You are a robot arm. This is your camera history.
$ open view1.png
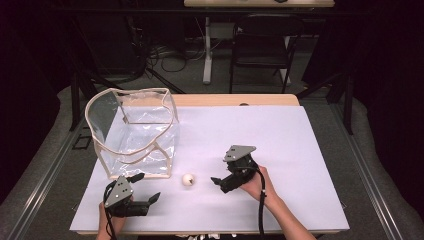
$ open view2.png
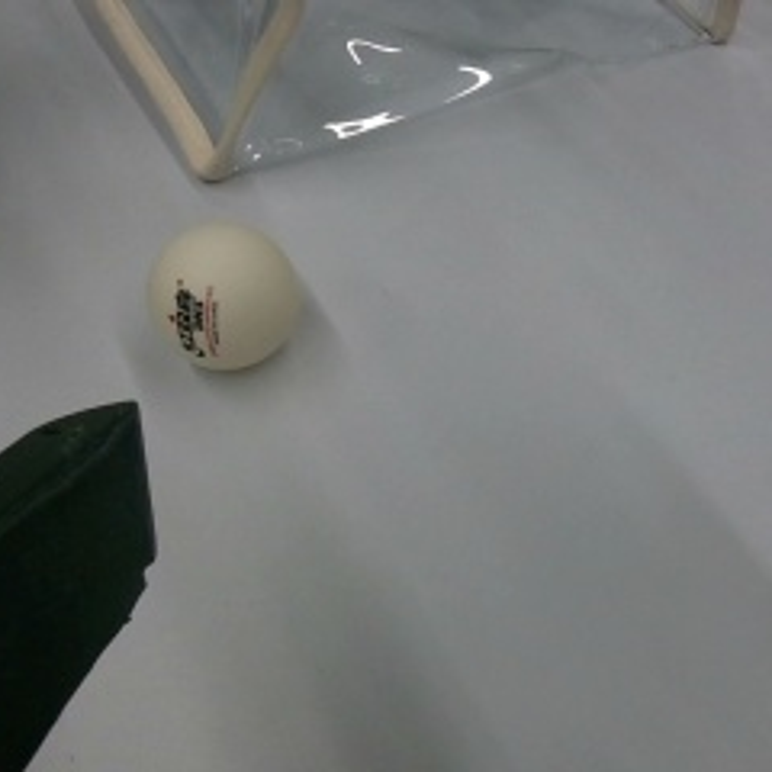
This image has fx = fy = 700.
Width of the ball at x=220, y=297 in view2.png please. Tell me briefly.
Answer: About 3.8 cm across.
